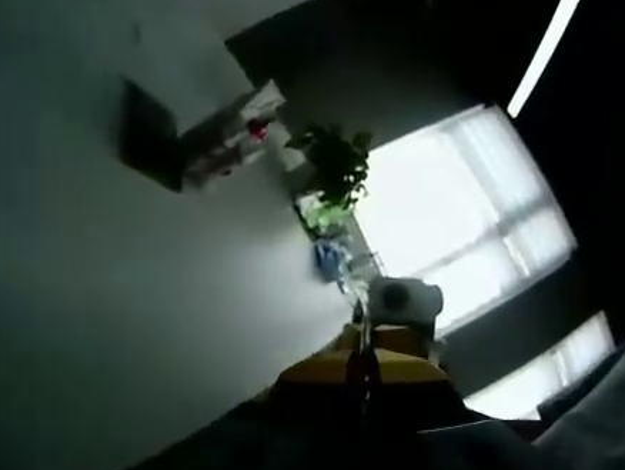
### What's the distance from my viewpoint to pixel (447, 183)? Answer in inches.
About 98.9 in from the camera.

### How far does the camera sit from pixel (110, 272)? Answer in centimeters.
It's 23.1 cm away.

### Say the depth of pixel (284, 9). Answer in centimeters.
Roughly 240.6 cm.

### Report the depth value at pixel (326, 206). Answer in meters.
That's 1.379 m.

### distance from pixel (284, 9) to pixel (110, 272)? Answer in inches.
123.4 in

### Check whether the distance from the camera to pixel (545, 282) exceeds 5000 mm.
Nope.

